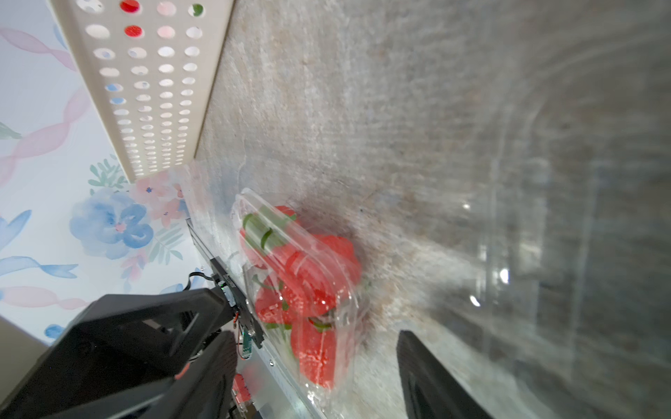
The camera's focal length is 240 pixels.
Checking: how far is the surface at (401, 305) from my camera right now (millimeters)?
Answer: Approx. 114 mm.
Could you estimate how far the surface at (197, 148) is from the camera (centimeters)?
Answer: Approx. 30.8 cm.
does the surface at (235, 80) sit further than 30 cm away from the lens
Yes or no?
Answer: No.
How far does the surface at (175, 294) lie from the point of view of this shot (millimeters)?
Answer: Approx. 129 mm.
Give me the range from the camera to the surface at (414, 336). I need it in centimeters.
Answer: Approx. 8.6 cm.
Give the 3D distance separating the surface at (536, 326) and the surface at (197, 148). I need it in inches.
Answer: Approx. 13.5 in.
